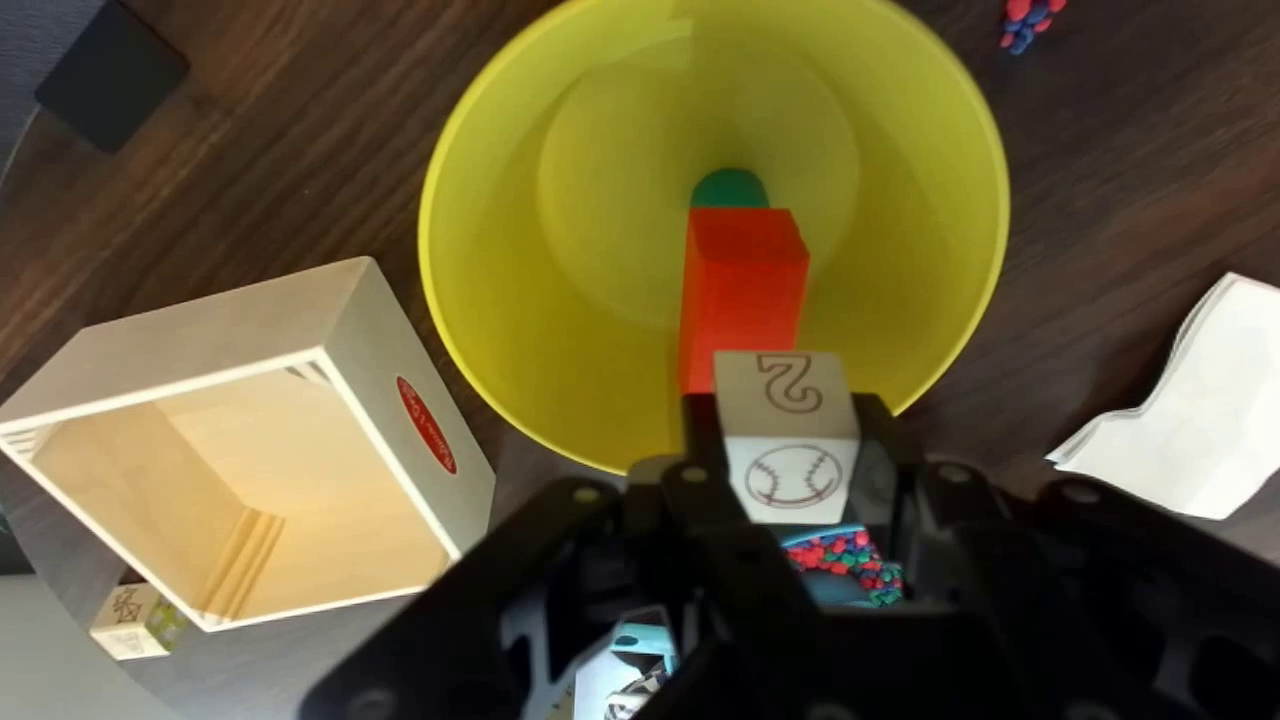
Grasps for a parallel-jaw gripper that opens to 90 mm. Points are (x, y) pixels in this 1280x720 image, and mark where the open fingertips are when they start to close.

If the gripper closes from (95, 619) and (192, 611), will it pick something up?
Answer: Yes

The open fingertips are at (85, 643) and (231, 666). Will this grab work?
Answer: No

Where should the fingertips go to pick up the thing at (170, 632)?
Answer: [[66, 596], [220, 633]]

